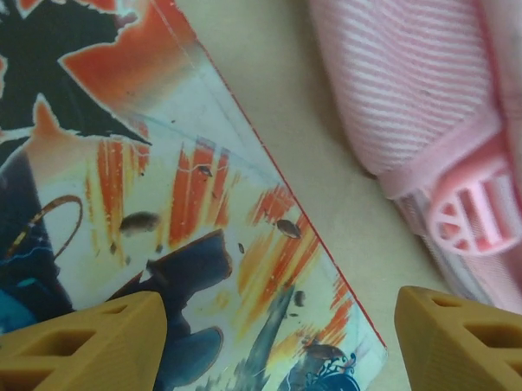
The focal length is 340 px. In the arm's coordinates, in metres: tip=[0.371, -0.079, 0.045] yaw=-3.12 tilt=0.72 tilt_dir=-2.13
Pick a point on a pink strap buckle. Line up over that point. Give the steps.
Pink strap buckle: pixel (473, 218)
Where the gripper would land: (255, 294)
Error right in the image ≈ 0.079 m
Error up in the image ≈ 0.024 m
Image right, in the arm's axes = (cos(yaw), sin(yaw)) = (cos(-3.12), sin(-3.12)) = (-1.000, -0.022)
Image up, in the arm's axes = (-sin(yaw), cos(yaw)) = (0.022, -1.000)
Move = error right × image right + error up × image up = 0.079 × (-1.000, -0.022) + 0.024 × (0.022, -1.000) = (-0.078, -0.026) m
New position = tip + move = (0.371, -0.079) + (-0.078, -0.026) = (0.293, -0.105) m
Distance to move = √((-0.078)² + (-0.026)²) = 0.082 m
Lined up before the move (within 0.02 m)? 0.082 ≥ 0.02, so no
